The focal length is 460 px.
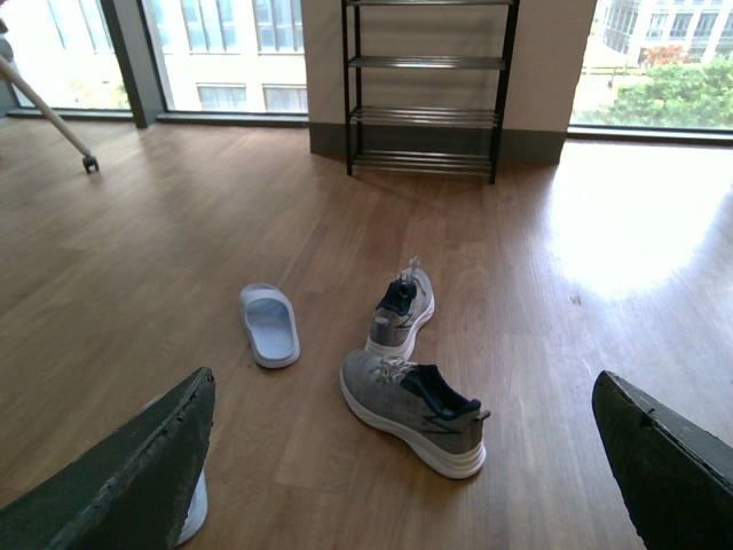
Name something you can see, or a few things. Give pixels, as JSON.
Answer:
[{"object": "shoe rack", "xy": [423, 114]}]

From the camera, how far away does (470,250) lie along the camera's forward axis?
1.131 metres

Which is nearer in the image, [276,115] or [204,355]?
[204,355]

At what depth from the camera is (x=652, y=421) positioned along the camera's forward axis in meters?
0.081

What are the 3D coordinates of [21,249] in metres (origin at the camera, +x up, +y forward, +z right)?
(0.080, 1.156, -0.884)

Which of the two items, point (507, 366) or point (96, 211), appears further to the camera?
point (96, 211)

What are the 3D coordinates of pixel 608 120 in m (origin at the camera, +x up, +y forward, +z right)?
(0.680, 1.927, 1.030)

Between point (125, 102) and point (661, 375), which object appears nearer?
point (661, 375)

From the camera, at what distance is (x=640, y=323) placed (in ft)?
2.922

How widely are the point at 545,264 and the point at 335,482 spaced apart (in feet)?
2.389

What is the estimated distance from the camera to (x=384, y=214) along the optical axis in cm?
130.0

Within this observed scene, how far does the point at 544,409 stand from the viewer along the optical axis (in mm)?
713

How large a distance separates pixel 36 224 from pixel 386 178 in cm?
105.1

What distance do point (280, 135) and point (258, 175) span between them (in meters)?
0.457

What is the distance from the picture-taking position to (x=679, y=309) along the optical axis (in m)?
0.932

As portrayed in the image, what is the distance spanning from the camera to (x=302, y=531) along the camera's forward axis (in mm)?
565

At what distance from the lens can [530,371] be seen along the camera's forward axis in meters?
0.782

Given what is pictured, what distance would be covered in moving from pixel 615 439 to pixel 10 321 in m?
1.118
